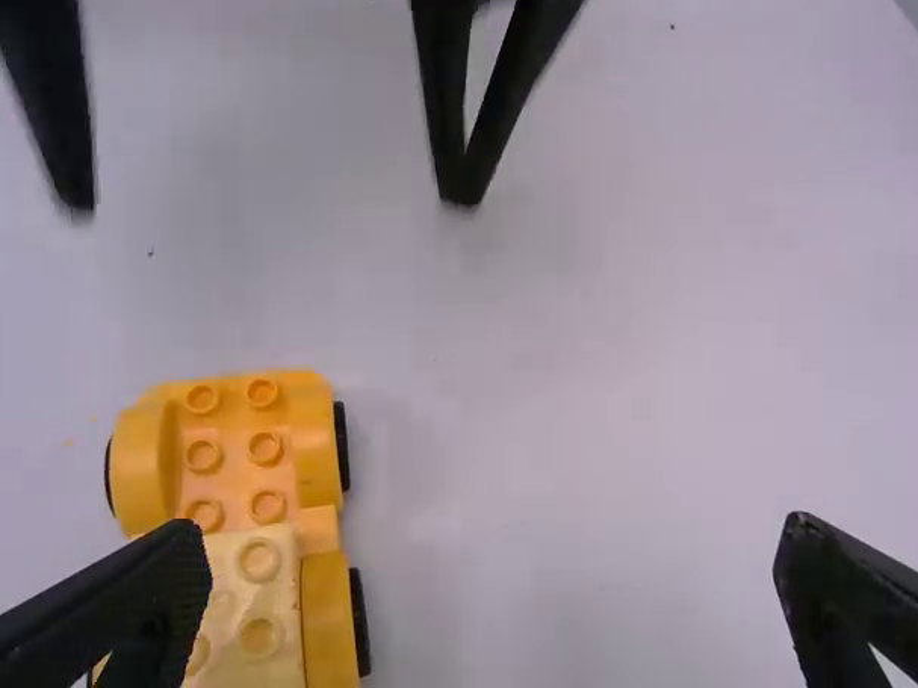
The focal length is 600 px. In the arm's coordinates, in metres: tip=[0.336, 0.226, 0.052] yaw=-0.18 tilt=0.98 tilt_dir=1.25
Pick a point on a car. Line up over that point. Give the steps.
Car: pixel (248, 446)
Going straight down, the gripper lands at: (432, 600)
Gap right in the picture ≈ -0.053 m
Gap up in the picture ≈ 0.034 m
Picture right, in the arm's axes = (cos(yaw), sin(yaw)) = (cos(-0.18), sin(-0.18)) = (0.984, -0.179)
Picture up, in the arm's axes = (-sin(yaw), cos(yaw)) = (0.179, 0.984)
Move = gap right × picture right + gap up × picture up = -0.053 × (0.984, -0.179) + 0.034 × (0.179, 0.984) = (-0.046, 0.043) m
Target = tip + move = (0.336, 0.226) + (-0.046, 0.043) = (0.290, 0.269) m
Distance to move = √((-0.046)² + 0.043²) = 0.063 m
Already lined up (within 0.02 m)? 0.063 ≥ 0.02, so no
